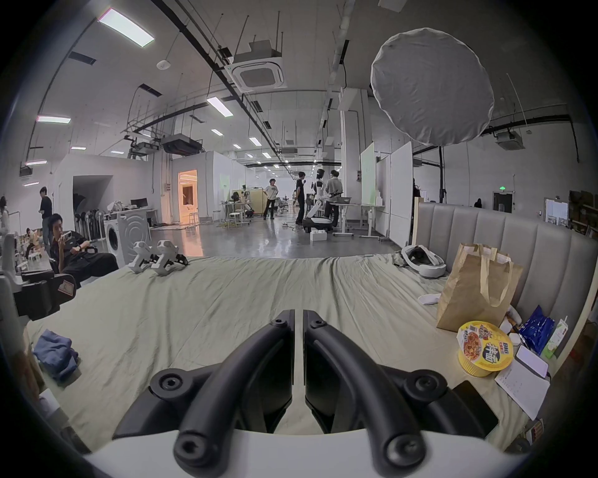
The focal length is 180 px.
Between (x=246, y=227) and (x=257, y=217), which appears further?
(x=257, y=217)

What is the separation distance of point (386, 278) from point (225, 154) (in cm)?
833.1

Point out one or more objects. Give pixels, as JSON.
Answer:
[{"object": "crumpled garment", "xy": [54, 353]}, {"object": "paper bag", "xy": [469, 291]}, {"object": "noodle cup", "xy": [485, 351]}]

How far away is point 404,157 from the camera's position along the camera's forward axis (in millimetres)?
2409

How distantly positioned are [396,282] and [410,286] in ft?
0.22

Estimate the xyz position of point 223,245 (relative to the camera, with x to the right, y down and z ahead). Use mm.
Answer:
(-1596, 118, 3546)

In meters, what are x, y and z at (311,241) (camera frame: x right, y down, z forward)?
(0.251, 0.044, 3.632)

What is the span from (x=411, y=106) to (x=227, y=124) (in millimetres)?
7553

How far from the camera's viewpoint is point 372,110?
5393 mm

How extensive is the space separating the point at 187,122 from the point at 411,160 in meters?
7.64

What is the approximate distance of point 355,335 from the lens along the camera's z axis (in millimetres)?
419

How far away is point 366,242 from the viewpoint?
3437mm

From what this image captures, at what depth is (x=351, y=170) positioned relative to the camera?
5.56 m

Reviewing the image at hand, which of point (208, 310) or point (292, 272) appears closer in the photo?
point (208, 310)

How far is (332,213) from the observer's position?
4541 millimetres

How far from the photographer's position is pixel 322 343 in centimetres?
7.1

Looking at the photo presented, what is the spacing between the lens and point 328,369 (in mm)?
62

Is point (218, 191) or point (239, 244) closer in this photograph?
point (239, 244)
